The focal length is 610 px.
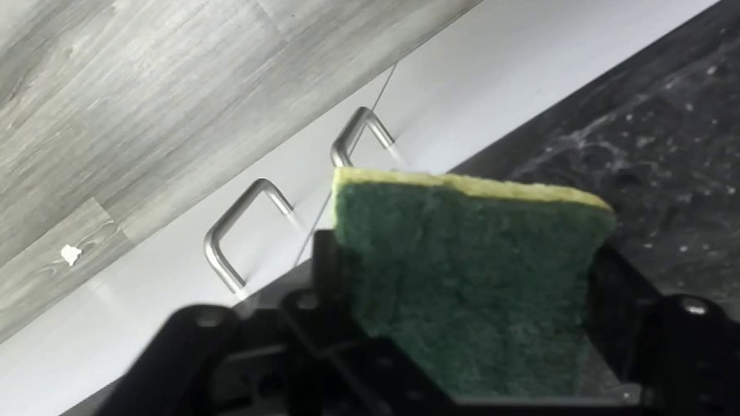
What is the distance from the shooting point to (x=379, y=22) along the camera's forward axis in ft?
3.402

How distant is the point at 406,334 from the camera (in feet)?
0.532

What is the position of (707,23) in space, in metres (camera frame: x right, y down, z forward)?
(0.088, -0.048, 0.161)

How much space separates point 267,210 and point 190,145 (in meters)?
0.821

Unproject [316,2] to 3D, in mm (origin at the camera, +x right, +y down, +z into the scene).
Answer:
(-93, -353, 1036)

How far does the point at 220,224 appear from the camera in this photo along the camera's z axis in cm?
31.1

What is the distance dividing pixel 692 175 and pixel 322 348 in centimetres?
11.1

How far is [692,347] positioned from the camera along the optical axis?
0.103 meters

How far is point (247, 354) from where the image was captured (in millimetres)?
111

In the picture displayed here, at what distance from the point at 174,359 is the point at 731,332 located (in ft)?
0.336

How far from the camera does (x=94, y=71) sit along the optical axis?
113.3cm

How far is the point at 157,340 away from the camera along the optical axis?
0.107 m

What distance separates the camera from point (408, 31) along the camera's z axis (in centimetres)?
103.7

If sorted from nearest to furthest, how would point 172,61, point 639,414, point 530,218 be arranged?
point 639,414
point 530,218
point 172,61

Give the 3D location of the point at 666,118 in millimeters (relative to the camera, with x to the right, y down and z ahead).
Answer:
(74, -23, 155)

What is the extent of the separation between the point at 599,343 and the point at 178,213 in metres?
1.154

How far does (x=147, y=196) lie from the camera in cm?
121.4

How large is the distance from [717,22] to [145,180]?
1174 mm

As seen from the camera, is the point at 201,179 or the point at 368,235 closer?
the point at 368,235

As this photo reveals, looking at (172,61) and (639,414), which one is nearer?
(639,414)

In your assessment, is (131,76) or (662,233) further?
(131,76)

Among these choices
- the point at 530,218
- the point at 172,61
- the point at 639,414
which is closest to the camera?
the point at 639,414
